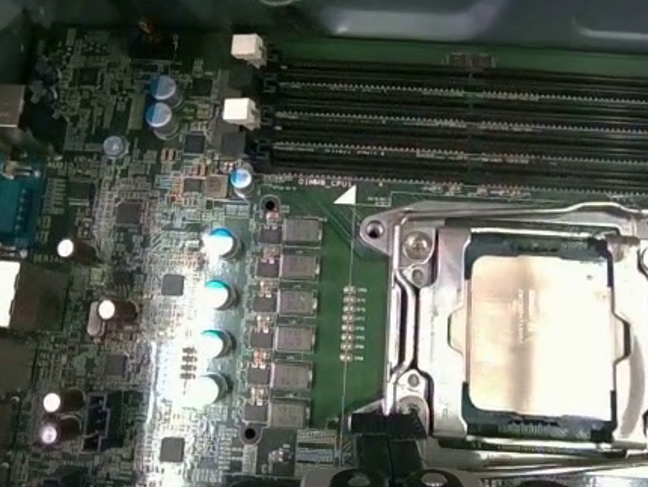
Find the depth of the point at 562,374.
around 0.164 m

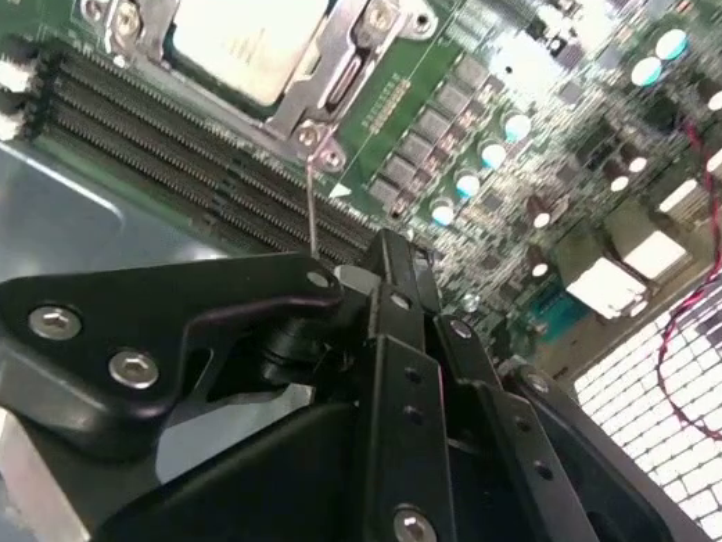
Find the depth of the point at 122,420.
around 0.065 m

